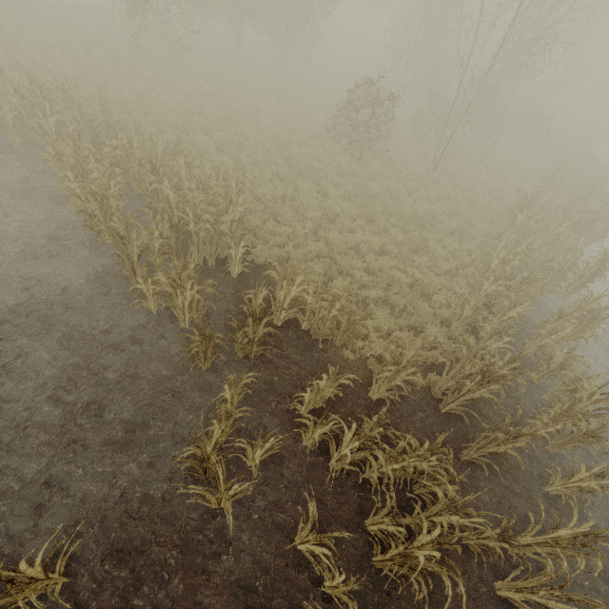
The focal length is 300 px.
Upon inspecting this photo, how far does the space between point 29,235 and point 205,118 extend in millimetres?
9685

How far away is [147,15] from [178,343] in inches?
615

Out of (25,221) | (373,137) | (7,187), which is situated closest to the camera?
(25,221)

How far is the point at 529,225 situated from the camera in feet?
40.3

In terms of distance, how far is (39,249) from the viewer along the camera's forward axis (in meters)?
7.20

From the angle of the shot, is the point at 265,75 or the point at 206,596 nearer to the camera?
the point at 206,596

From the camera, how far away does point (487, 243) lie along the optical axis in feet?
38.2

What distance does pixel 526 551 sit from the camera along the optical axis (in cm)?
504

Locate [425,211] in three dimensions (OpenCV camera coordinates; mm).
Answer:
(4990, -3816, 12523)

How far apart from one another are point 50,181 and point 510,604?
1409cm

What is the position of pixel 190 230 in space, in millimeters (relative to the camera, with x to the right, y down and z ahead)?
(-2726, -1768, 7301)

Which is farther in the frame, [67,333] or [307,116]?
[307,116]

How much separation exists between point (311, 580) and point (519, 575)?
11.8ft

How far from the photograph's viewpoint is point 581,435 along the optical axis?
6.15 meters

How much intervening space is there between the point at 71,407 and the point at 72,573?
2341mm

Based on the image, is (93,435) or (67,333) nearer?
(93,435)

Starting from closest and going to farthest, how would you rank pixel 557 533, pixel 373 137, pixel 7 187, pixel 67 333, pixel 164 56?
pixel 557 533 < pixel 67 333 < pixel 7 187 < pixel 373 137 < pixel 164 56

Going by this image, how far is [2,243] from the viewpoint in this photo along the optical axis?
7082mm

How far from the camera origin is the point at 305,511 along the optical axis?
4.99m

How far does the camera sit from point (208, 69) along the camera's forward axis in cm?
1777

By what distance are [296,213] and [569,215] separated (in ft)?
39.4

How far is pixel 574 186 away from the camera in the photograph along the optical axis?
16422 millimetres

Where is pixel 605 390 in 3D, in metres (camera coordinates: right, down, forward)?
(8.48, 2.43, 8.58)
